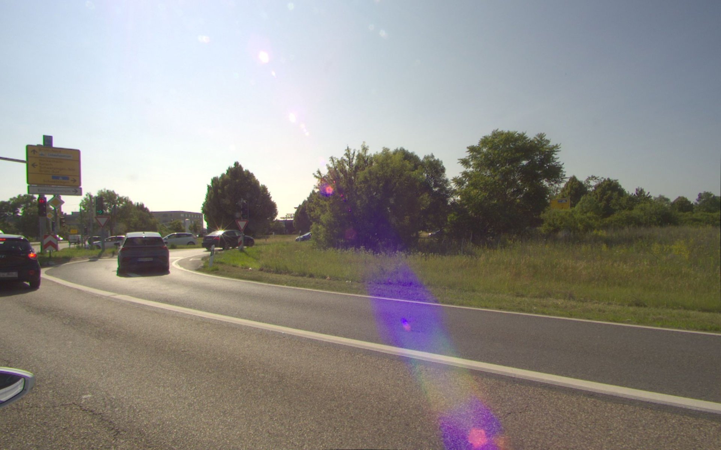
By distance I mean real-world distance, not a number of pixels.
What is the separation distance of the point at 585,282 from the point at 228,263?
1438cm

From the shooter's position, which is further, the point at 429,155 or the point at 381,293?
the point at 429,155

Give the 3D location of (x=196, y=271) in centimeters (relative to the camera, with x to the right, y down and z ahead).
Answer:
(-657, 151, 1472)

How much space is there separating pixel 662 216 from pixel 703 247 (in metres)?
35.4

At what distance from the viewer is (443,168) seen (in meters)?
31.7

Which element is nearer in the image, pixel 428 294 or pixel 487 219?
pixel 428 294

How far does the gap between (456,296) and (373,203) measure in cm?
1514

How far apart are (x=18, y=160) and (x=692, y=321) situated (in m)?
30.0

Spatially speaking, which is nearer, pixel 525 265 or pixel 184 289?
pixel 184 289

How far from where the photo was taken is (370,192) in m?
23.6

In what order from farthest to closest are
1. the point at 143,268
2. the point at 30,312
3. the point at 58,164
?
the point at 58,164 → the point at 143,268 → the point at 30,312

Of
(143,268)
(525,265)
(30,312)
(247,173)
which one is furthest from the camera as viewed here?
(247,173)

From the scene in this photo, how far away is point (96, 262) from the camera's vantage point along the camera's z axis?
59.7ft

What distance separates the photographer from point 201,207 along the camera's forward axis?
160 ft

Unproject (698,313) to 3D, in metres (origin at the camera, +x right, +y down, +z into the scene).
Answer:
(6.79, 1.58, 7.41)

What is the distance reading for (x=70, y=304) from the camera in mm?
7818

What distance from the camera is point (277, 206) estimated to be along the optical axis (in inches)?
2082

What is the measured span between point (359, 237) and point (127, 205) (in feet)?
183

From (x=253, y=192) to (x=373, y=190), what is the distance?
94.1 feet

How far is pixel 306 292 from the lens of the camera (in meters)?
9.58

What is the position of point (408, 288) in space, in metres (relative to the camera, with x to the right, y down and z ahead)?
(1.35, 1.54, 10.50)

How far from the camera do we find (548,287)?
9.76 metres

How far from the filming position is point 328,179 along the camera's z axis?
27.0 m
